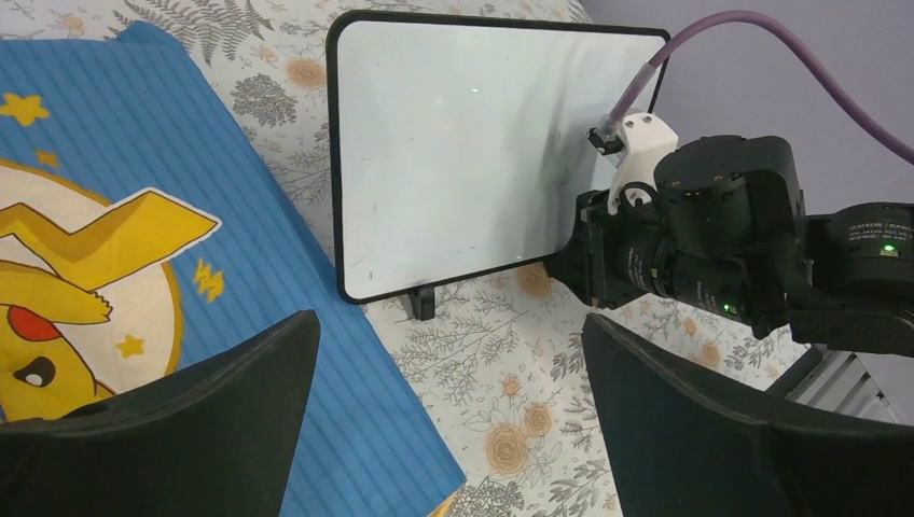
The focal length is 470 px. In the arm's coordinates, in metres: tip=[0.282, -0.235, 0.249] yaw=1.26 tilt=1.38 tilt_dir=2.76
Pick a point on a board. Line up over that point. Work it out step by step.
Board: pixel (458, 162)
Going straight down, the gripper lands at: (333, 425)
Error right in the picture ≈ 0.053 m
Error up in the picture ≈ 0.182 m
Picture right, in the arm's axes = (cos(yaw), sin(yaw)) = (cos(1.26), sin(1.26)) = (0.306, 0.952)
Picture up, in the arm's axes = (-sin(yaw), cos(yaw)) = (-0.952, 0.306)
Move = error right * picture right + error up * picture up = 0.053 * (0.306, 0.952) + 0.182 * (-0.952, 0.306) = (-0.157, 0.106) m
New position = tip + move = (0.282, -0.235) + (-0.157, 0.106) = (0.125, -0.129) m
Length of the move = sqrt((-0.157)^2 + 0.106^2) = 0.189 m
Lined up before the move (within 0.02 m)? 0.189 >= 0.02, so no
